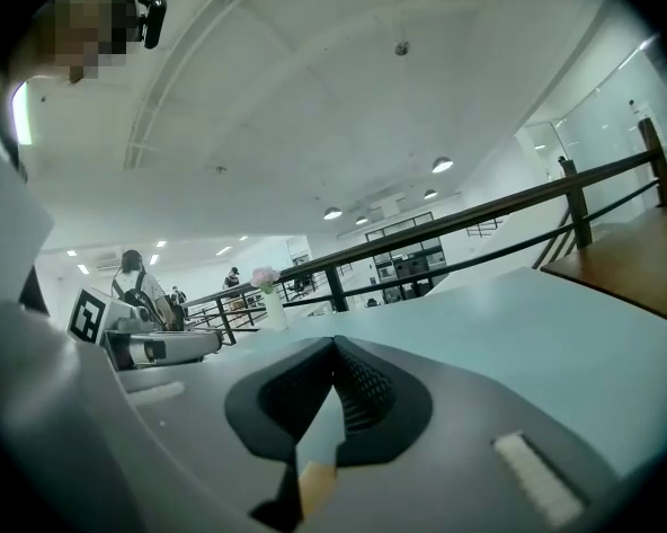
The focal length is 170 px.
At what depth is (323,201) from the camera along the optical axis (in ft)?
17.811

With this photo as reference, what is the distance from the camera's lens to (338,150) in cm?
348.3

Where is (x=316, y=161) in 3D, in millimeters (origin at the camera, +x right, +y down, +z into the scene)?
(-428, -2500, 3647)

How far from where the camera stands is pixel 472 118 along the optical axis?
219.5 cm

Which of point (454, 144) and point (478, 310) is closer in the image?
point (478, 310)

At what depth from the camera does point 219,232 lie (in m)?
3.565

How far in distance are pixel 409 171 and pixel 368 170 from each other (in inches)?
64.35

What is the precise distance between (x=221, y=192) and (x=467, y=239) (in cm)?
798.4

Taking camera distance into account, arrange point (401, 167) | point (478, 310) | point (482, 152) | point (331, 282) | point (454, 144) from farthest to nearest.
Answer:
point (401, 167), point (454, 144), point (482, 152), point (331, 282), point (478, 310)

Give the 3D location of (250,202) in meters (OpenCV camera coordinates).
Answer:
(-2.005, -1.525, 3.715)

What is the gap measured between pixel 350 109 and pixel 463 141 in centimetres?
301.0

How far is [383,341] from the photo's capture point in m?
0.415

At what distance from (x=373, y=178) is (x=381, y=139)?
69.79 inches

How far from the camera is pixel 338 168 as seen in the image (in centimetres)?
416.7

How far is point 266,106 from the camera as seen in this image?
1933 millimetres

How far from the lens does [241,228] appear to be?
13.111ft

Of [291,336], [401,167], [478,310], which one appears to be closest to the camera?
[478,310]

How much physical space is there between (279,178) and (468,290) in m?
4.346

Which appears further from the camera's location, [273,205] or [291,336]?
[273,205]

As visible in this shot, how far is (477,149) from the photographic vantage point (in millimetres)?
2803

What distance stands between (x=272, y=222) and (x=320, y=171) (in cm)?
195.8

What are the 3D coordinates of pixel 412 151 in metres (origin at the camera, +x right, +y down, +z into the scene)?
(2.261, -3.243, 3.966)

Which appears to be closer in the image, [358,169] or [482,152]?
[482,152]
